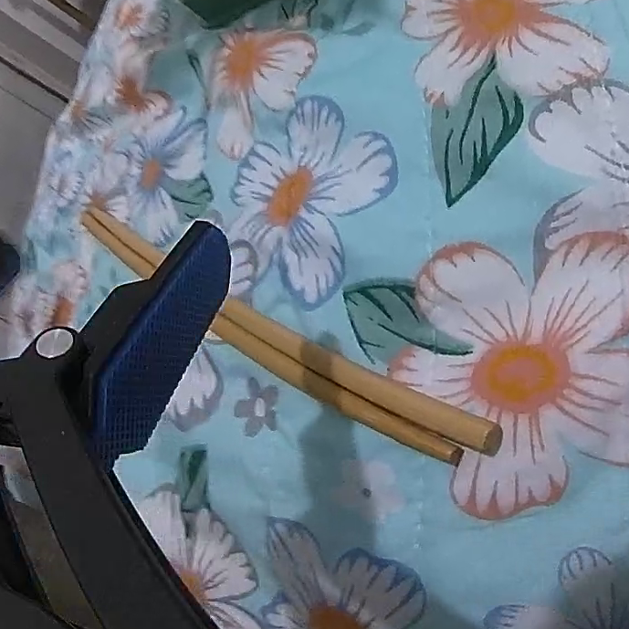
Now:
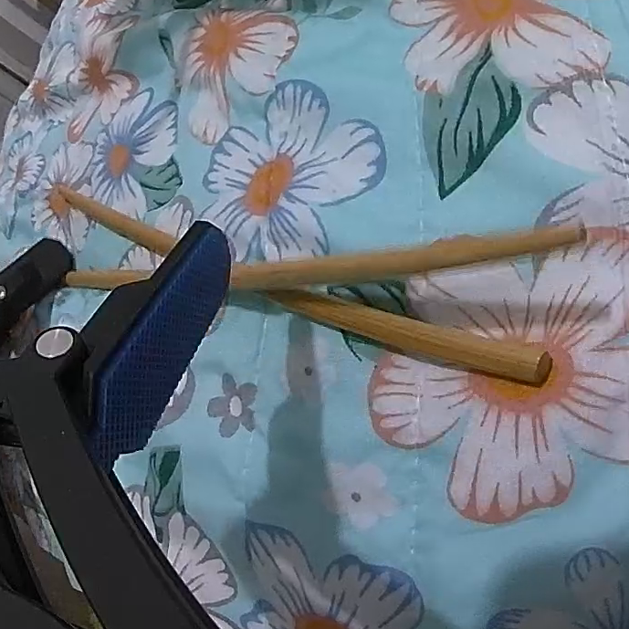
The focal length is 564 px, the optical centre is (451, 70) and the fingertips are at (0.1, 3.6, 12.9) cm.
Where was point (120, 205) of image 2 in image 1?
[152, 218]
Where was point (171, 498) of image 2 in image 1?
[198, 495]
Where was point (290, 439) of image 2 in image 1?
[308, 439]
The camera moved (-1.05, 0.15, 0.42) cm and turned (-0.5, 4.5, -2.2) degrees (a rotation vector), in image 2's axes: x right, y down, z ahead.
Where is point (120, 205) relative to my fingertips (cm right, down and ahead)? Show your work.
In image 1: (152, 218)
Lens distortion: too large to triangulate
Estimated depth: about 18.9 cm
Right of the camera: about -13.0 cm
Down from the camera: about 5.3 cm
Offset = (right, down, depth) - fingertips = (-13.0, 5.3, 18.9) - (0.1, 3.6, 12.9) = (-13.1, 1.7, 6.0) cm
Between the fingers? no
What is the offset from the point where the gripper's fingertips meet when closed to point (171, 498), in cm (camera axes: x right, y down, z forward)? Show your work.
In image 1: (198, 495)
Lens distortion: large, but it mostly cancels out here
Without the rotation = (198, 495) rotated by (0.5, -4.5, 2.2) degrees = (128, 493)
Disparity in x = 128 - 171 = -43 px
Pixels from centre = 128 - 451 = -323 px
Depth = (focal length * move right - pixels from centre * move ahead) / disparity = (564 * (-1.05) - (-323) * 0.42) / (-43) = (-592.2 - (-135.66)) / (-43) = -456.54 / (-43) = 10.6 cm
Right of the camera: about -7.7 cm
Down from the camera: about 11.7 cm
Offset = (right, down, depth) - fingertips = (-7.7, 11.7, 10.6) - (0.1, 3.6, 12.9) = (-7.8, 8.1, -2.3) cm
Between the fingers? no
